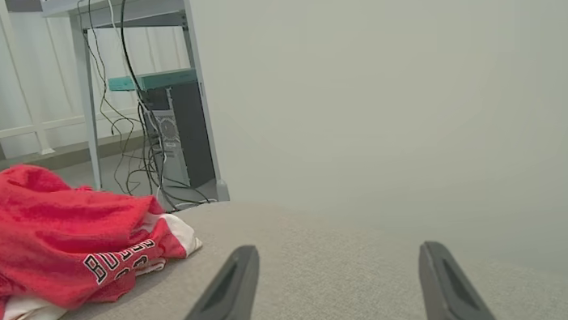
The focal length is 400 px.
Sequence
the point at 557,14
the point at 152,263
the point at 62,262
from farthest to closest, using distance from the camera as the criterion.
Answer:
the point at 557,14 > the point at 152,263 > the point at 62,262

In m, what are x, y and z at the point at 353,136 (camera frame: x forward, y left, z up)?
(0.795, -0.137, 0.046)

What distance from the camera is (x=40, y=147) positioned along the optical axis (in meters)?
2.623

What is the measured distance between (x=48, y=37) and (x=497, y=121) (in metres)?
2.716

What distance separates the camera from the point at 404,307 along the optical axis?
0.292 metres

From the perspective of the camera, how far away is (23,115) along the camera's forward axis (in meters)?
2.514

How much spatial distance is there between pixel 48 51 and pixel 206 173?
4.370 feet

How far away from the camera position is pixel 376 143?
760mm

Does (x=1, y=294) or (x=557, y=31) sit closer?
(x=1, y=294)

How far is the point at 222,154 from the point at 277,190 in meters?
0.209

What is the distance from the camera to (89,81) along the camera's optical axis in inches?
74.10

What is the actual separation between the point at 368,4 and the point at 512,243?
471mm

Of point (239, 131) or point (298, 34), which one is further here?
point (239, 131)

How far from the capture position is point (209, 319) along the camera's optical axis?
0.255 ft

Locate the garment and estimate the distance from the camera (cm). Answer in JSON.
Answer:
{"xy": [50, 244], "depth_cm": 33.2}

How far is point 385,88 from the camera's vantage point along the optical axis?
721mm

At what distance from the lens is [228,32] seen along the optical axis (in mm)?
981

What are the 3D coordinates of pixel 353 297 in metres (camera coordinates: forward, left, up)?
(0.314, -0.057, -0.113)
